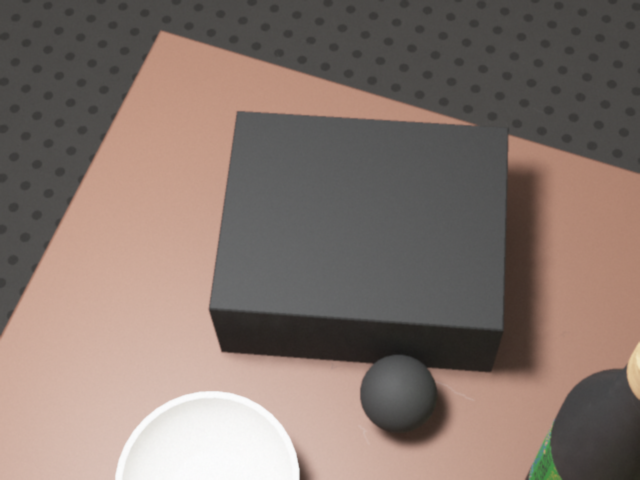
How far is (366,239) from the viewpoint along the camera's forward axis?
641 mm

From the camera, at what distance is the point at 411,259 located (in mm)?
635

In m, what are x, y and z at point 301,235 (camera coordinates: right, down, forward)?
(-0.010, -0.002, 0.644)

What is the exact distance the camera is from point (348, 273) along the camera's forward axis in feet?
2.076

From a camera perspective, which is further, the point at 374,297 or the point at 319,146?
the point at 319,146

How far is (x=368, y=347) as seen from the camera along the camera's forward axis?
65.7 centimetres

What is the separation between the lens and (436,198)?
0.651 meters

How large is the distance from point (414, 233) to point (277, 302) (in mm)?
84

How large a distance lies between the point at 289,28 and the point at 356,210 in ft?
2.993

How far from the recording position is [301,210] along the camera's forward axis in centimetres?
65.0

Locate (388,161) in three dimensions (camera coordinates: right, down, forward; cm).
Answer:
(3.9, -4.4, 66.2)

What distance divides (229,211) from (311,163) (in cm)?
5.4

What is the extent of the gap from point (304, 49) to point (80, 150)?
0.311m

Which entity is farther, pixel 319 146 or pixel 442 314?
pixel 319 146

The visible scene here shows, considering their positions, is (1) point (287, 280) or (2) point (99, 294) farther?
(2) point (99, 294)

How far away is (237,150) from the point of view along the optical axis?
2.193ft

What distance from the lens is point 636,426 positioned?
1.524 feet
